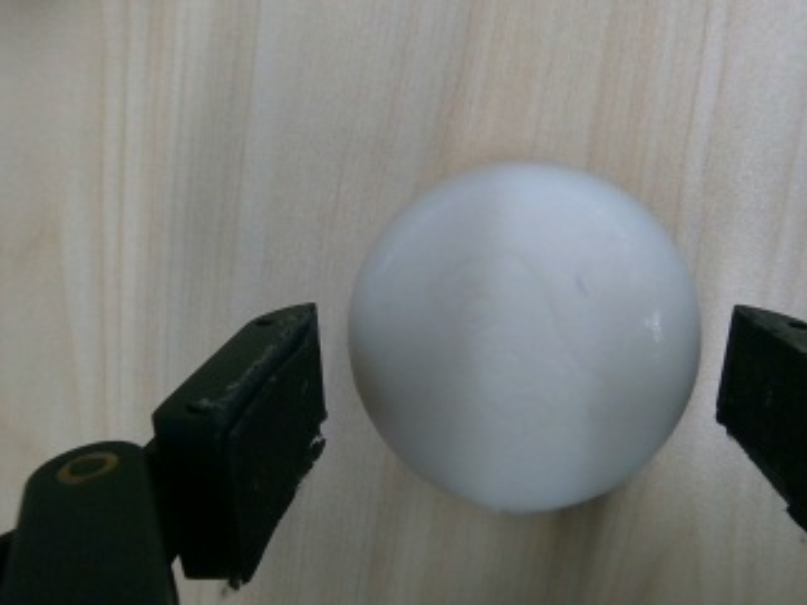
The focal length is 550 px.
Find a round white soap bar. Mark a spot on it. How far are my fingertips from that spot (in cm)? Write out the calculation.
Where the fingertips would meet: at (520, 339), depth ≈ 11.4 cm
Round white soap bar: at (523, 321), depth ≈ 9.6 cm
Forward = object depth - fingertip depth = 9.6 - 11.4 = -1.8 cm
Right of the fingertips ≈ -0.1 cm
Down from the fingertips ≈ -0.4 cm
Total distance = √(forward² + right² + down²) = √((-1.8)² + (-0.1)² + (-0.4)²) = 1.8 cm
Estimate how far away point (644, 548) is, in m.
0.14
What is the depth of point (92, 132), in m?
0.14
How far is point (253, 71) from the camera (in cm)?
13.2
